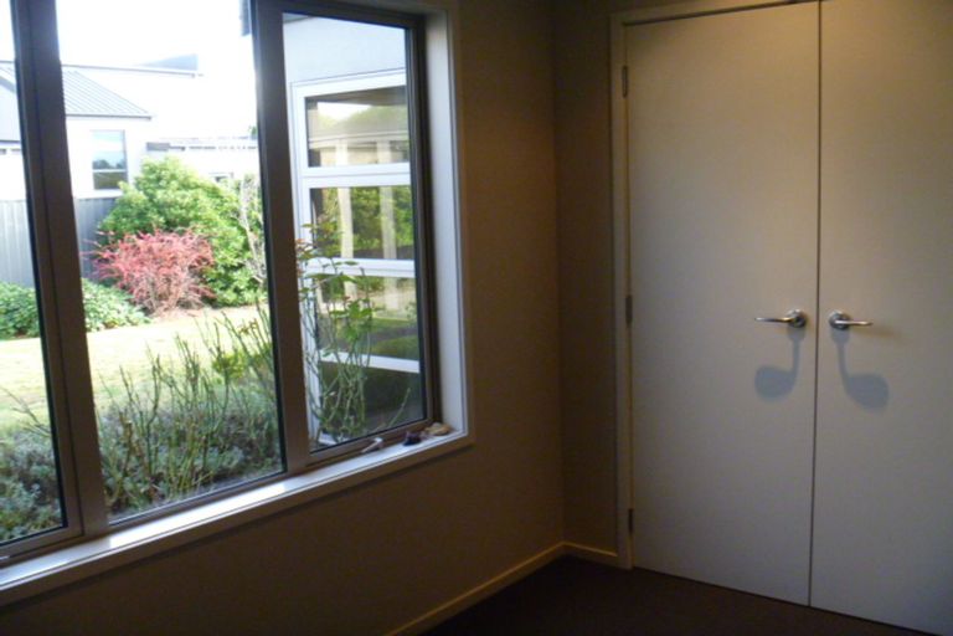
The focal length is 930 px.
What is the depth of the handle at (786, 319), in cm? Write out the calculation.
Endpoints: (755, 317), (806, 325)
Real size ≈ 16.6 cm
Apparent size = sqrt((806 - 755)^2 + (325 - 317)^2) = 52 px
Distance = focal length * real size / apparent size = 930 * 16.6 / 52 = 296.9 cm
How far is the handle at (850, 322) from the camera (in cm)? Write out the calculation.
Endpoints: (830, 313), (869, 327)
Real size ≈ 12.9 cm
Apparent size = sqrt((869 - 830)^2 + (327 - 313)^2) = 41 px
Distance = focal length * real size / apparent size = 930 * 12.9 / 41 = 292.6 cm
